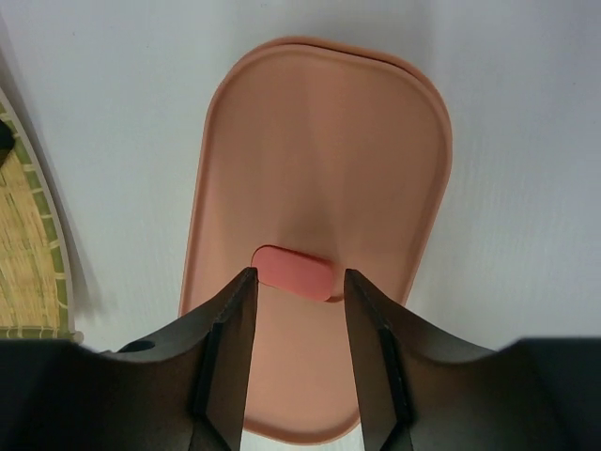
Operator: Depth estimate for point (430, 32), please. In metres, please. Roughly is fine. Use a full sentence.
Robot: From the lens, point (430, 32) is about 0.17 m away.
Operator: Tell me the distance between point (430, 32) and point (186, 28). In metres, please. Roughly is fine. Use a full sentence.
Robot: As the crow flies, point (430, 32) to point (186, 28) is 0.12 m.
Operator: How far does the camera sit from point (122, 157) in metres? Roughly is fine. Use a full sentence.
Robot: As far as I can tell, point (122, 157) is 0.22 m from the camera.
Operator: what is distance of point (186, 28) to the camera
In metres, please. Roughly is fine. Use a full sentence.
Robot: The camera is separated from point (186, 28) by 0.19 m.
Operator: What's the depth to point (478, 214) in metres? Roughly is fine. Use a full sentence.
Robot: The depth at point (478, 214) is 0.19 m.
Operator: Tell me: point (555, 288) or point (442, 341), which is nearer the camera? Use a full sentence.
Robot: Of point (555, 288) and point (442, 341), the one in front from the camera's view is point (442, 341).
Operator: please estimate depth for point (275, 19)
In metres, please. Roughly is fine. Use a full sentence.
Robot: The distance between the lens and point (275, 19) is 0.18 m.
